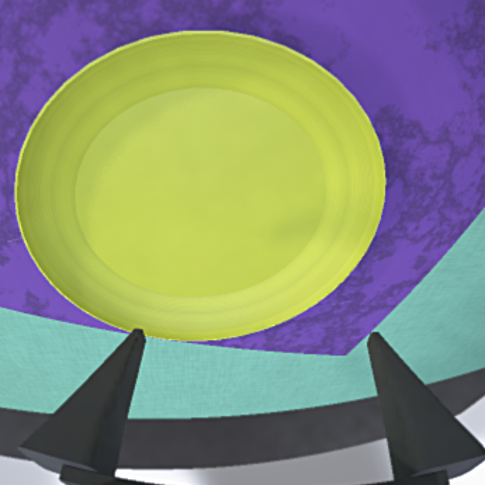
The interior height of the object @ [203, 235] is 0.6 inches.
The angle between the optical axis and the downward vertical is 42 degrees.
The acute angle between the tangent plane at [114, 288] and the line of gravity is 65 degrees.
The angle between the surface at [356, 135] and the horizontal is 36 degrees.
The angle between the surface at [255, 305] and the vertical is 62 degrees.
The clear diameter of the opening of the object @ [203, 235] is 6.5 inches.
